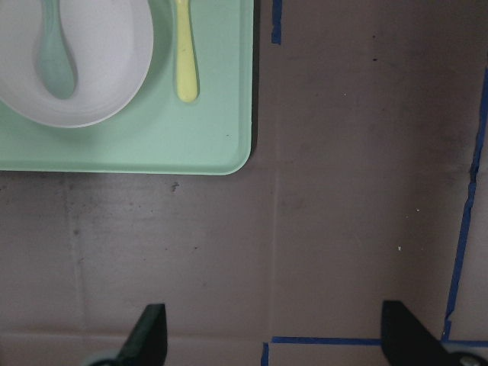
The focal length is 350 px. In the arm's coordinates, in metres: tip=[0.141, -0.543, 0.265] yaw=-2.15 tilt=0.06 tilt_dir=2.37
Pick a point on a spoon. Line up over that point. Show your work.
Spoon: at (53, 59)
Going straight down, the gripper lands at: (260, 196)
Error right in the picture ≈ -0.222 m
Error up in the picture ≈ 0.160 m
Picture right, in the arm's axes = (cos(yaw), sin(yaw)) = (cos(-2.15), sin(-2.15)) = (-0.547, -0.837)
Picture up, in the arm's axes = (-sin(yaw), cos(yaw)) = (0.837, -0.547)
Move = error right × picture right + error up × picture up = -0.222 × (-0.547, -0.837) + 0.160 × (0.837, -0.547) = (0.255, 0.098) m
Goal = tip + move = (0.141, -0.543) + (0.255, 0.098) = (0.396, -0.445) m
Distance to move = √(0.255² + 0.098²) = 0.273 m
Already lined up (within 0.02 m)? 0.273 ≥ 0.02, so no
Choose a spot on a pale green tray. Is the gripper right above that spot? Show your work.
Pale green tray: at (160, 133)
Going straight down, the gripper lands at: (260, 196)
Error right in the picture ≈ -0.112 m
Error up in the picture ≈ 0.076 m
Picture right, in the arm's axes = (cos(yaw), sin(yaw)) = (cos(-2.15), sin(-2.15)) = (-0.547, -0.837)
Picture up, in the arm's axes = (-sin(yaw), cos(yaw)) = (0.837, -0.547)
Move = error right × picture right + error up × picture up = -0.112 × (-0.547, -0.837) + 0.076 × (0.837, -0.547) = (0.125, 0.052) m
Goal = tip + move = (0.141, -0.543) + (0.125, 0.052) = (0.266, -0.491) m
Distance to move = √(0.125² + 0.052²) = 0.135 m
Lined up (within 0.02 m)? 0.135 ≥ 0.02, so no
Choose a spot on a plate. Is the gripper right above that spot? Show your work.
Plate: at (109, 34)
Going straight down, the gripper lands at: (260, 196)
Error right in the picture ≈ -0.159 m
Error up in the picture ≈ 0.183 m
Picture right, in the arm's axes = (cos(yaw), sin(yaw)) = (cos(-2.15), sin(-2.15)) = (-0.547, -0.837)
Picture up, in the arm's axes = (-sin(yaw), cos(yaw)) = (0.837, -0.547)
Move = error right × picture right + error up × picture up = -0.159 × (-0.547, -0.837) + 0.183 × (0.837, -0.547) = (0.240, 0.033) m
Goal = tip + move = (0.141, -0.543) + (0.240, 0.033) = (0.381, -0.510) m
Distance to move = √(0.240² + 0.033²) = 0.242 m
Lined up (within 0.02 m)? 0.242 ≥ 0.02, so no
